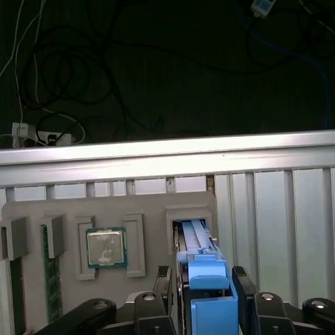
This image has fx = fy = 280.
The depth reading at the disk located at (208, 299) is 116 mm.
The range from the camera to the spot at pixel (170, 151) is 277 mm.
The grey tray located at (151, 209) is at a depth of 271 mm.
